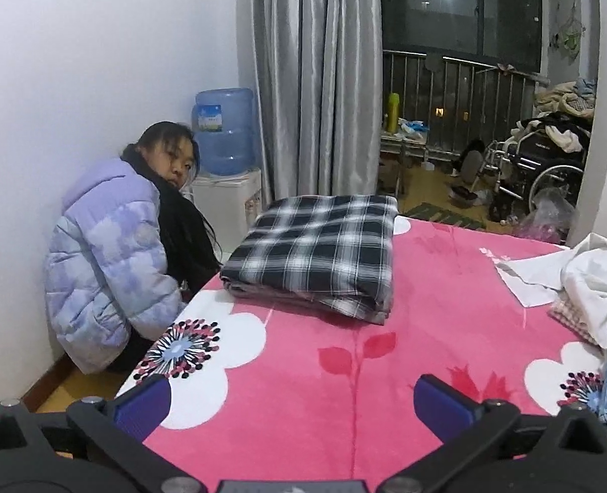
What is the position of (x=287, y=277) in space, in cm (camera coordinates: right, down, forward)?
(-2.2, 4.5, 53.9)

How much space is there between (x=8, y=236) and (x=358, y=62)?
145.2cm

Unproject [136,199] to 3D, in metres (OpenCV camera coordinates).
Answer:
(-0.458, -0.140, 0.959)

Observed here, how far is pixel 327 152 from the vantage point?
1.673m

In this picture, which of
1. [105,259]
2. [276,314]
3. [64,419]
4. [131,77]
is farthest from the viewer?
[131,77]

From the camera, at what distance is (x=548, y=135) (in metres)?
1.712

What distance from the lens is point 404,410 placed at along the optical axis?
37.7 centimetres

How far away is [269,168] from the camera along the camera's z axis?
1829mm

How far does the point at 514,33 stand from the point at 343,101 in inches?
92.01

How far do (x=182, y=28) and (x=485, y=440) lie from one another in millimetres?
1718

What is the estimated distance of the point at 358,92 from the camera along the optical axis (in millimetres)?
1519

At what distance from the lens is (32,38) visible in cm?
77.2

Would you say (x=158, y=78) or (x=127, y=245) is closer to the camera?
(x=127, y=245)

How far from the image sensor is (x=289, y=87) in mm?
1601

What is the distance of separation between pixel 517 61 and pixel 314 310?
3304 mm

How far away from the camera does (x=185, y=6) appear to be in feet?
4.342

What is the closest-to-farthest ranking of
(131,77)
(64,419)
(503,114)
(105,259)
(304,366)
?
(64,419) → (304,366) → (105,259) → (131,77) → (503,114)

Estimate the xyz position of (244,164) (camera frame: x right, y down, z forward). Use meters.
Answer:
(-0.276, -0.390, 1.731)

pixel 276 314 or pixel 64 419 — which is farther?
pixel 276 314

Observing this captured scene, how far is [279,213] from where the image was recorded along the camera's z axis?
72.9 cm

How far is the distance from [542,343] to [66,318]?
1.184 m

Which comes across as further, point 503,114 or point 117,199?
point 503,114

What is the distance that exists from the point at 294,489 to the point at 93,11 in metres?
1.421
